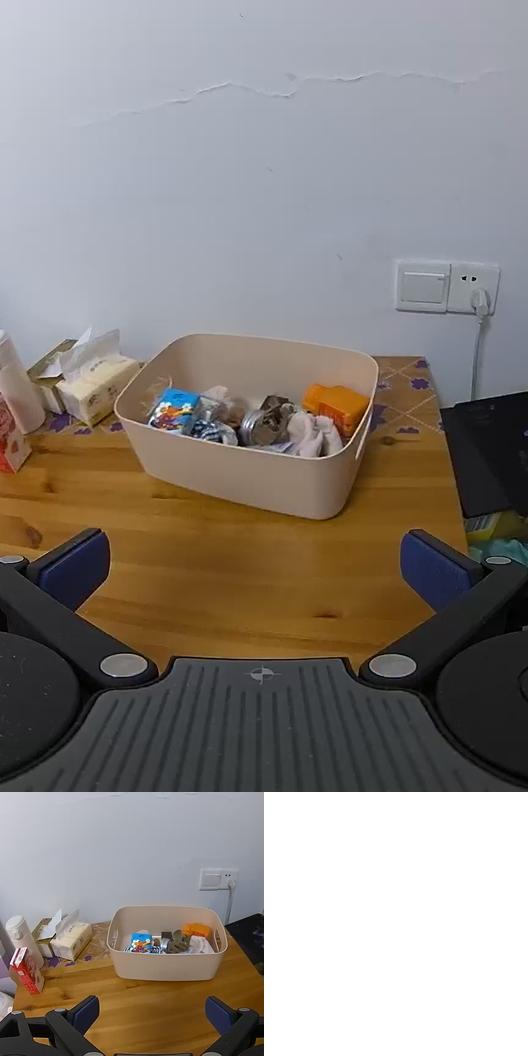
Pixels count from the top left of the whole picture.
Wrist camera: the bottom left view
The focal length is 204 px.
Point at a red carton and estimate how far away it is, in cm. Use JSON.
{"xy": [29, 973], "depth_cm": 44.8}
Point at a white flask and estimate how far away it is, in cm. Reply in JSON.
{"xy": [22, 939], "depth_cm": 47.3}
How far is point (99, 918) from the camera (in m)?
0.735
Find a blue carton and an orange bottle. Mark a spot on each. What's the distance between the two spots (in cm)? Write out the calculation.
Blue carton: at (141, 942), depth ≈ 48.2 cm
Orange bottle: at (196, 930), depth ≈ 59.6 cm
Gap in the image plane ≈ 16.4 cm
Depth gap = 59.6 − 48.2 = 11.4 cm
Straight-line distance = √(gap in the image plane² + depth gap²) = √(16.4² + 11.4²) = 20.0 cm
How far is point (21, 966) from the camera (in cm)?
42.1
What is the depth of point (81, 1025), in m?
0.110
